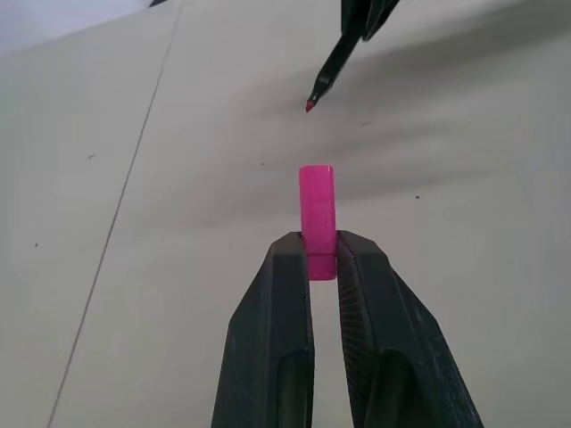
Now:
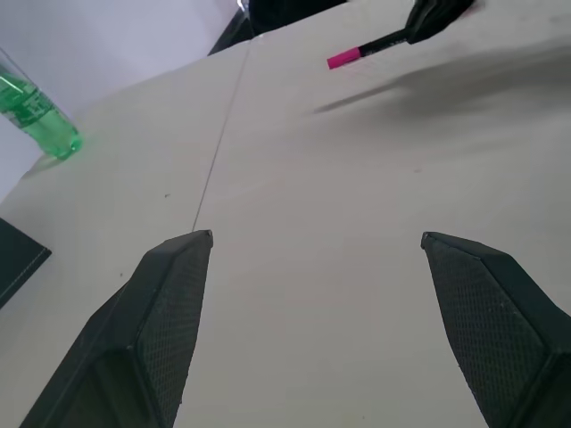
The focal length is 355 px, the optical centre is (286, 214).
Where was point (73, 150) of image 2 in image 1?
out of view
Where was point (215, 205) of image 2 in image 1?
[145, 170]
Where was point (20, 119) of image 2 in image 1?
out of view
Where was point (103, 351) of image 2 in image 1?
on the gripper
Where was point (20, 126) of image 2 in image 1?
out of view
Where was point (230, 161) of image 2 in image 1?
[160, 124]
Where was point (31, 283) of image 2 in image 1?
out of view
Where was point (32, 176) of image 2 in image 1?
out of view
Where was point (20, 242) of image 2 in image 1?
out of view
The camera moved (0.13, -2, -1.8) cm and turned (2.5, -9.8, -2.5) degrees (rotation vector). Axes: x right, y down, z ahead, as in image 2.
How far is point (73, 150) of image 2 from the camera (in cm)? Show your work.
In image 1: out of view, so can't triangulate
Estimated depth ≈ 59.2 cm
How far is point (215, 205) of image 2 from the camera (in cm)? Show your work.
In image 1: (145, 170)
Lens distortion: small
Corrected for the turn = (145, 170) rotated by (-2.5, 9.8, 2.5) degrees = (213, 183)
Disparity in y = 183 - 205 = -22 px
Pixels from centre = 183 - 214 = -31 px
Depth = (focal length * move down - pixels from centre * move ahead) / disparity = (355 * (-2) - (-31) * (-1.8)) / (-22) = (-710 - 55.8) / (-22) = -765.8 / (-22) = 34.8 cm
